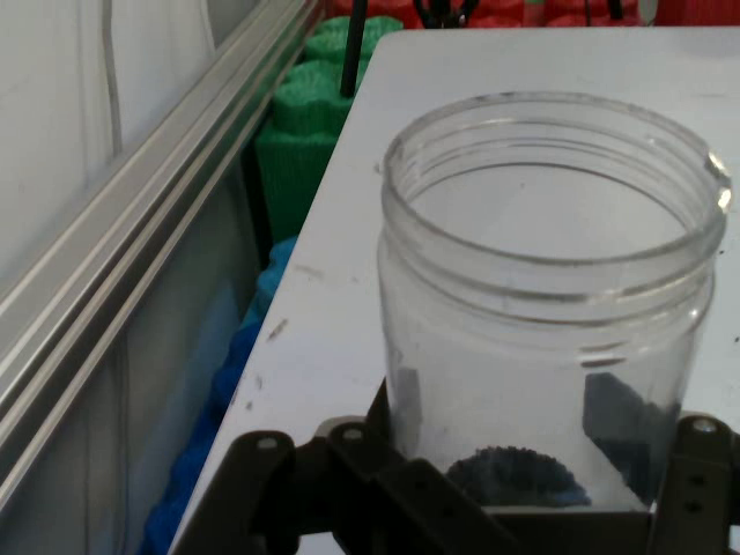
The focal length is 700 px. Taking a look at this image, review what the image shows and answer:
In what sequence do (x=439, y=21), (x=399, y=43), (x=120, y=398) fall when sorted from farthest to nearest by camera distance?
(x=439, y=21)
(x=399, y=43)
(x=120, y=398)

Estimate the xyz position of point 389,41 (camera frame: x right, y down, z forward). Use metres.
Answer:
(0.019, -0.242, 0.717)

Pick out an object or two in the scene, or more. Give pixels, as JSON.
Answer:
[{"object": "jar", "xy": [544, 312]}]

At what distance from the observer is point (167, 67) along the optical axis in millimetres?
700

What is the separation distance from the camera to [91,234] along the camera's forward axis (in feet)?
1.62

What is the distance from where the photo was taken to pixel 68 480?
572 millimetres

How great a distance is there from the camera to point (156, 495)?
2.378ft

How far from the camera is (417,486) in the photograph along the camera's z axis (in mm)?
112

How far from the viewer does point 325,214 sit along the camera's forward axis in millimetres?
471

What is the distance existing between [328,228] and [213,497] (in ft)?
1.13

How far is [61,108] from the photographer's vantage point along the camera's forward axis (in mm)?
541

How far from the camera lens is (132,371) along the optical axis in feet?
2.17

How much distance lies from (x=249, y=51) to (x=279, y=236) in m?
0.21

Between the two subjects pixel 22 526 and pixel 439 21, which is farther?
pixel 439 21

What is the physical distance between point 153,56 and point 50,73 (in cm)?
15.8

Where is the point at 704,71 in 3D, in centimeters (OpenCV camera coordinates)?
(28.8, -17.9, 60.8)

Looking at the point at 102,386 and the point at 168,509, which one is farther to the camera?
the point at 102,386

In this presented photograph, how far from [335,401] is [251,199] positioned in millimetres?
602
